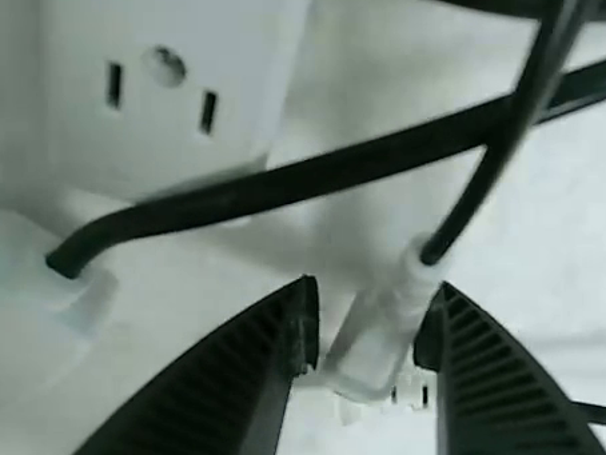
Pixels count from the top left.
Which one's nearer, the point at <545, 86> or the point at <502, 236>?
The point at <545, 86> is closer.
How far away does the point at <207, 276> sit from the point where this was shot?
Looks like 127 mm.
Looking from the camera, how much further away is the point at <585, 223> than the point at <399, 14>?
Around 21 mm, I think.
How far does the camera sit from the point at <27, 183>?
About 116 mm from the camera.
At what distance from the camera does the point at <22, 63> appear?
It's 100 mm away.
